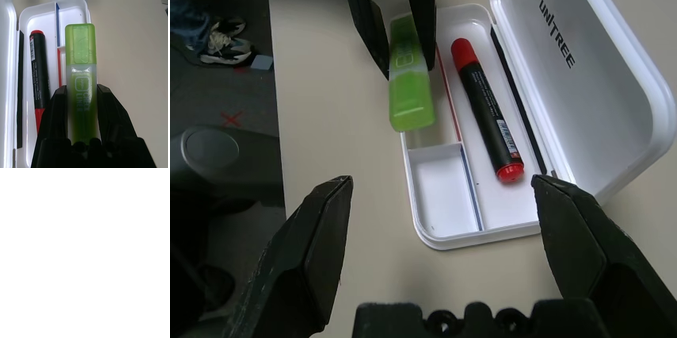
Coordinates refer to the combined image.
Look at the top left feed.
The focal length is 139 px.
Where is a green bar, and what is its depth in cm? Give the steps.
Location: (79, 70)
Endpoints: (66, 84), (96, 83)
Apparent size = sqrt((96 - 66)**2 + (84 - 83)**2) = 30 px
True size ~ 2.3 cm
Depth = focal length * true size / apparent size = 139 * 2.3 / 30 = 10.7 cm
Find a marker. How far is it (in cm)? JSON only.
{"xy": [38, 77], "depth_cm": 14.9}
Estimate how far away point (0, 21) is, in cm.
14.9
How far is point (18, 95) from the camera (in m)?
0.154
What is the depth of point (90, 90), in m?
0.104
